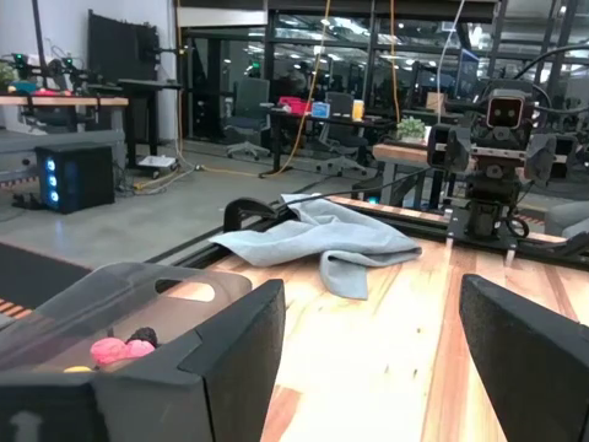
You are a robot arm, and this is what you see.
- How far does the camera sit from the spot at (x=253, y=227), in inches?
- Approximately 28.2 in
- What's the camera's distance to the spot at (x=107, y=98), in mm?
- Approximately 3626 mm
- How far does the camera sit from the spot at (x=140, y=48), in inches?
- Approximately 167.2 in
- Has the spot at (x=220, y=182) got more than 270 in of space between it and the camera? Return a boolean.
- False
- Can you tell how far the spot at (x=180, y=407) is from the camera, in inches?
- Approximately 2.1 in
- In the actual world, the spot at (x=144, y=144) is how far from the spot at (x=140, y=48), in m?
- Approximately 1.273 m
